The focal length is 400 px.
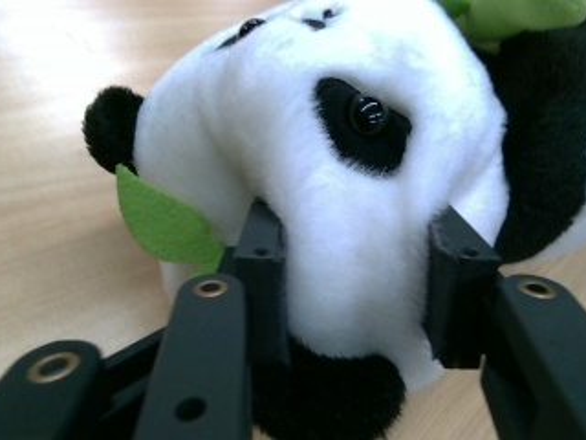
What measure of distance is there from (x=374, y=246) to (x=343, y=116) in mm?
30

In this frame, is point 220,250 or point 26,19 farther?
point 26,19

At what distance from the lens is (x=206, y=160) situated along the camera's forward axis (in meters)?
0.114

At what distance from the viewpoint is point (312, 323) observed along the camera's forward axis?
0.088 m

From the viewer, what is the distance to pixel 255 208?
0.321 feet

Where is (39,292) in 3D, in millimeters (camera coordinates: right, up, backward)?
(-95, -27, -151)

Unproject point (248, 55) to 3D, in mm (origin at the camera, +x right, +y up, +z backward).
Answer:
(-12, 43, -104)

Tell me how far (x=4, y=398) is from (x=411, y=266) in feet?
0.243

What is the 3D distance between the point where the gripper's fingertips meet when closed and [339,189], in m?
0.026

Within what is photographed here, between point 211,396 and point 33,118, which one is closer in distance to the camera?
point 211,396

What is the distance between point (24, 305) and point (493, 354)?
0.507 ft

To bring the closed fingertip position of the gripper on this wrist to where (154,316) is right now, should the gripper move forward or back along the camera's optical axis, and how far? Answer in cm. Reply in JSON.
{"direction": "forward", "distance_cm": 4.7}

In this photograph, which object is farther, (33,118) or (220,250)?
(33,118)

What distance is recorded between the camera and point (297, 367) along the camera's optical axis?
0.281 ft

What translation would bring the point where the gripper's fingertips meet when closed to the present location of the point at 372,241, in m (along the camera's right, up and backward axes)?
(0.004, -0.003, 0.024)

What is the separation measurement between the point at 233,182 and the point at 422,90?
5.4 centimetres

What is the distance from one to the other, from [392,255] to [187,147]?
66mm

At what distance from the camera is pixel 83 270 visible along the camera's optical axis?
0.161 meters

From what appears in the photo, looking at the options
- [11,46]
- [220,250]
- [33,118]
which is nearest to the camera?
[220,250]

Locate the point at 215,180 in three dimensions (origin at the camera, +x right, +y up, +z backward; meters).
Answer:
(-0.022, 0.011, -0.113)

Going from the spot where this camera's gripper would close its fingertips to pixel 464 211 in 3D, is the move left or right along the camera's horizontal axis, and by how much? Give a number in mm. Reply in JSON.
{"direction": "right", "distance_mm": 29}

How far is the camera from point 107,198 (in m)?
0.183

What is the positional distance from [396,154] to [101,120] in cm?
8.9

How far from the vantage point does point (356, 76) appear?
0.094 metres

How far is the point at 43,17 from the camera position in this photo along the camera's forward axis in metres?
0.245

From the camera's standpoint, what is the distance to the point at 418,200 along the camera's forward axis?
8.8cm

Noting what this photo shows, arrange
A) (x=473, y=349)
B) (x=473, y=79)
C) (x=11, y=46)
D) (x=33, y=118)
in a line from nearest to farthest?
(x=473, y=349)
(x=473, y=79)
(x=33, y=118)
(x=11, y=46)
